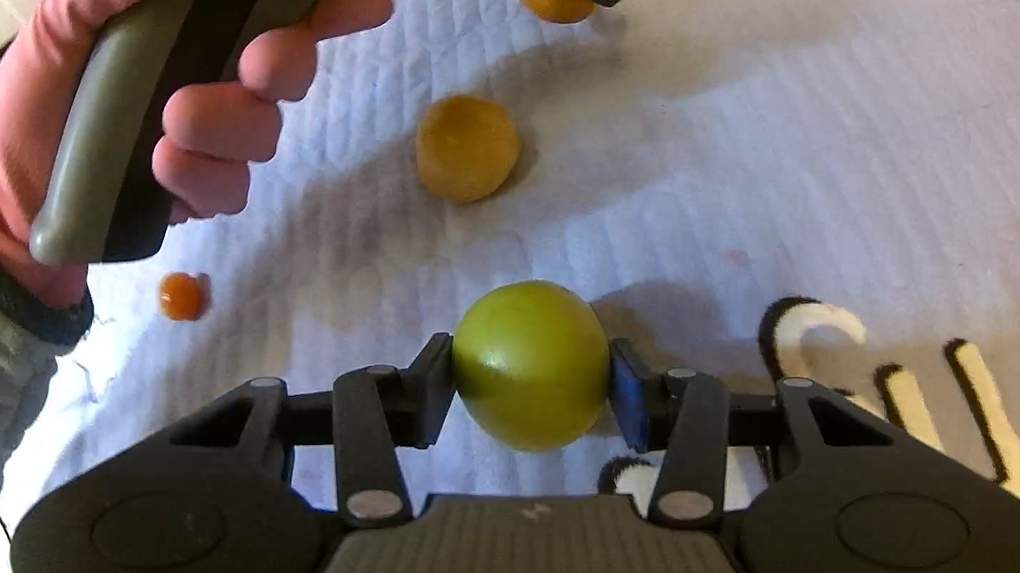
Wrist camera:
The gripper is over the yellow-orange fruit at (468, 149) and must go to the tiny orange fruit at (183, 295). Which way across the image should it move, right or left? Left
If a bug swapped left and right in a detector, which object would it wrongly call the left one, the yellow-orange fruit at (468, 149) or the tiny orange fruit at (183, 295)? The yellow-orange fruit
Suppose you tipped the photo onto its side so its top edge faced right. Which of the tiny orange fruit at (183, 295) or the yellow-orange fruit at (468, 149) would sit nearer the right edge? The yellow-orange fruit
